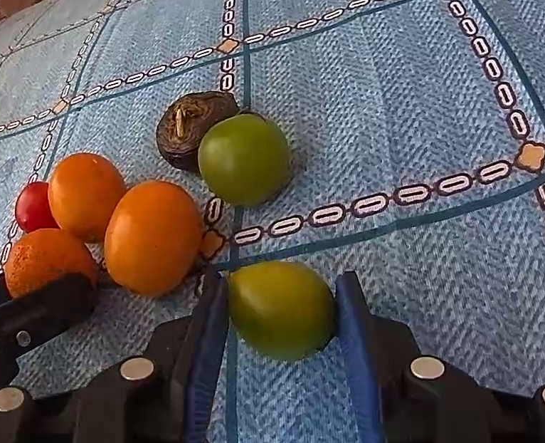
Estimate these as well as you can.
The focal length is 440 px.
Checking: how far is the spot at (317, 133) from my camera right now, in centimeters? 18.5 cm
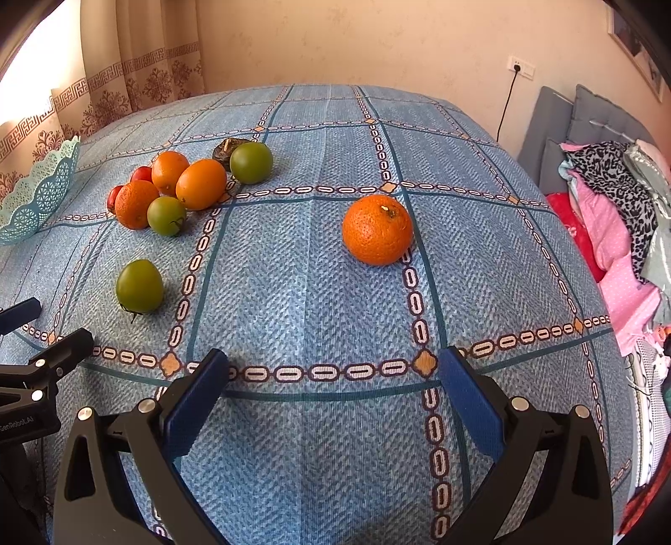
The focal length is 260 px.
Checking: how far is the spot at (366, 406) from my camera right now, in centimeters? 10.0 cm
